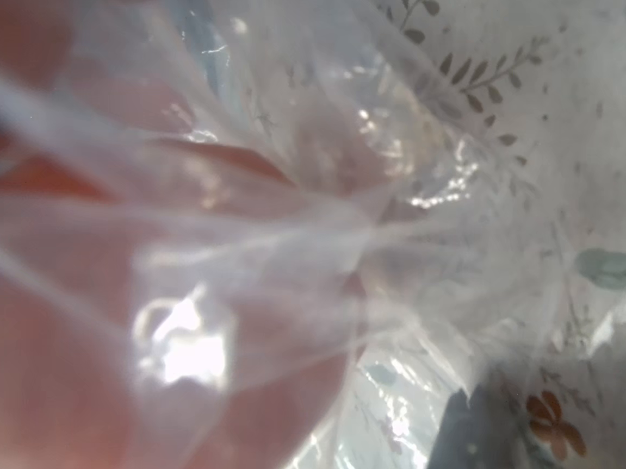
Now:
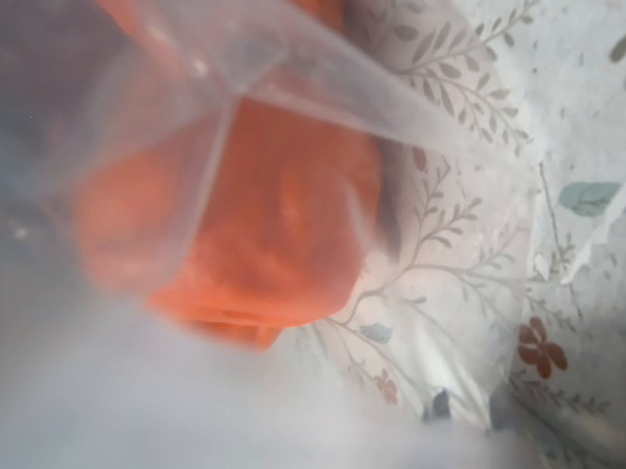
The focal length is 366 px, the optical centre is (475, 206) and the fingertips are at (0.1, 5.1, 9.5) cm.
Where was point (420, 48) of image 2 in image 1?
[419, 82]
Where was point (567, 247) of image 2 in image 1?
[584, 320]
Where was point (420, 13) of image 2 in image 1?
[419, 44]
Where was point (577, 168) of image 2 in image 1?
[595, 233]
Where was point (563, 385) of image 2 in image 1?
out of view
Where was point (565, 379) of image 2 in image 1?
[584, 466]
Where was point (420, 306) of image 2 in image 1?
[424, 357]
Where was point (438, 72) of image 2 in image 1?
[438, 109]
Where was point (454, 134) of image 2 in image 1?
[457, 178]
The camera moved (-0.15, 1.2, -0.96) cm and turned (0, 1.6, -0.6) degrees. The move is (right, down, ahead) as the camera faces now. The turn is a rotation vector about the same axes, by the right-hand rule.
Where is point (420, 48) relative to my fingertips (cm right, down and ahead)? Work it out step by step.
Same point in image 1: (419, 82)
Lens distortion: small, but non-square pixels can throw off triangulation
Estimated depth: about 10.8 cm
Right of the camera: about -1.6 cm
Down from the camera: about -4.4 cm
From the fingertips = (right, down, depth) - fingertips = (-1.6, -4.4, 10.8) - (0.1, 5.1, 9.5) = (-1.7, -9.5, 1.3) cm
Between the fingers? no
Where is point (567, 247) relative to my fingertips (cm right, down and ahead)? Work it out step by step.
Same point in image 1: (584, 320)
Lens distortion: small
With the camera's turn undone = (584, 320) rotated by (0, -1.6, 0.6) degrees = (572, 320)
Shift in y = 320 - 247 = 73 px
Pixels from centre = 320 - 206 = 114 px
Depth = (focal length * move down - pixels from centre * move ahead) / shift = (366 * 1.2 - 114 * (-0.96)) / 73 = (439.2 - (-109.44)) / 73 = 548.64 / 73 = 7.5 cm
Right of the camera = (x - centre x) * depth / focal length = (567 - 475) * 7.5 / 366 = 1.9 cm
Down from the camera = (y - centre y) * depth / focal length = (247 - 206) * 7.5 / 366 = 0.8 cm
From the fingertips = (right, down, depth) - fingertips = (1.9, 0.8, 7.5) - (0.1, 5.1, 9.5) = (1.8, -4.3, -2.0) cm
Between the fingers? no
